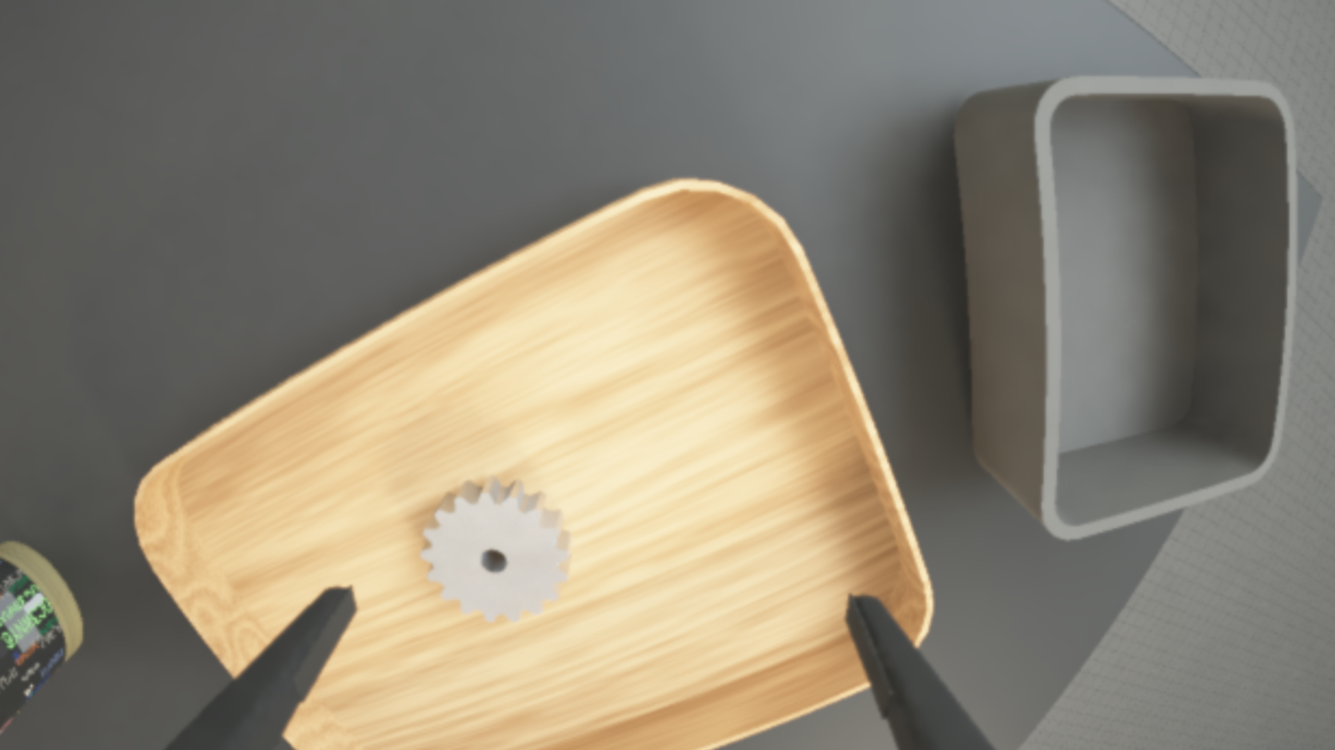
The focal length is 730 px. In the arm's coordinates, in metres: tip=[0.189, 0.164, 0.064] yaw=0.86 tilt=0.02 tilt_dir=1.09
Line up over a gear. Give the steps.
Gear: pixel (507, 531)
Where the gripper would land: (613, 409)
Error right in the image ≈ -0.034 m
Error up in the image ≈ -0.036 m
Image right, in the arm's axes = (cos(yaw), sin(yaw)) = (cos(0.86), sin(0.86)) = (0.652, 0.758)
Image up, in the arm's axes = (-sin(yaw), cos(yaw)) = (-0.758, 0.652)
Move = error right · image right + error up · image up = -0.034 · (0.652, 0.758) + (-0.036) · (-0.758, 0.652) = (0.005, -0.049) m
New position = tip + move = (0.189, 0.164) + (0.005, -0.049) = (0.194, 0.115) m
Length of the move = √(0.005² + (-0.049)²) = 0.049 m
Lined up already (within 0.02 m)? 0.049 ≥ 0.02, so no
